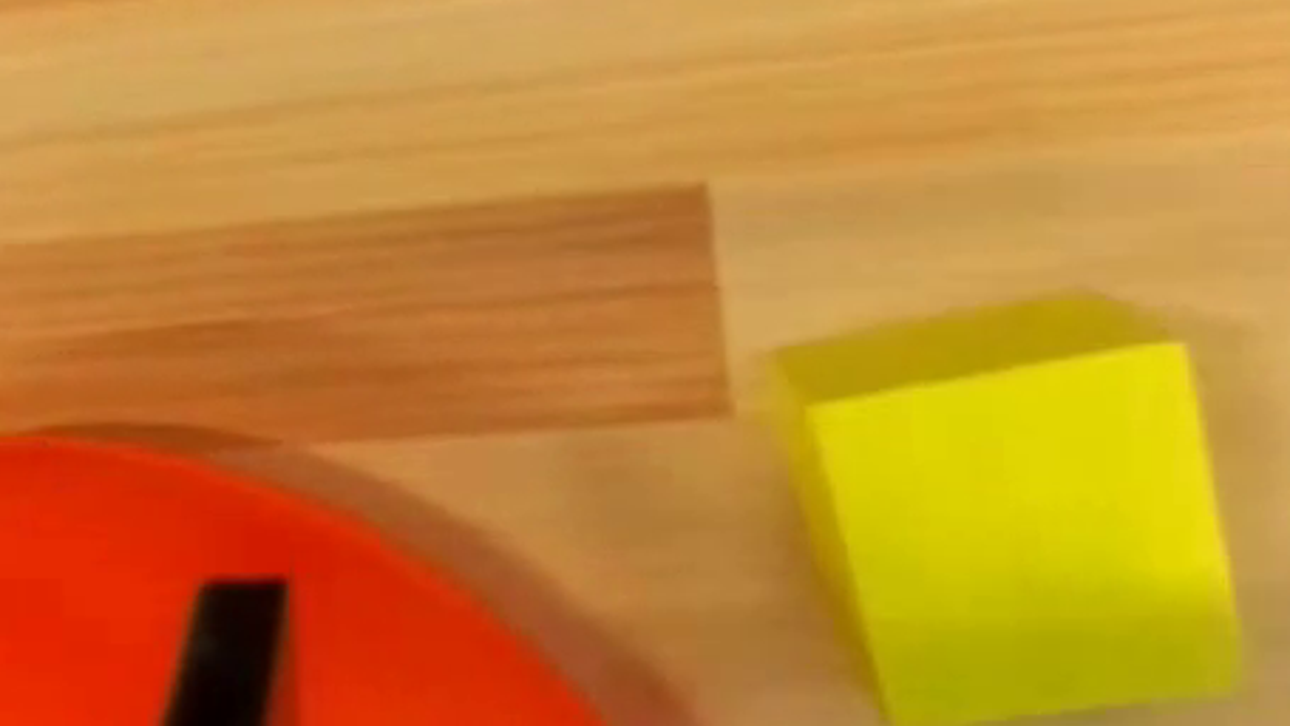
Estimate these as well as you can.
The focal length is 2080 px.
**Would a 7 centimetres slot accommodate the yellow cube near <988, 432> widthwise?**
Yes.

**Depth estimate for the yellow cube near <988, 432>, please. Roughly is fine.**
Somewhere near 22 centimetres.

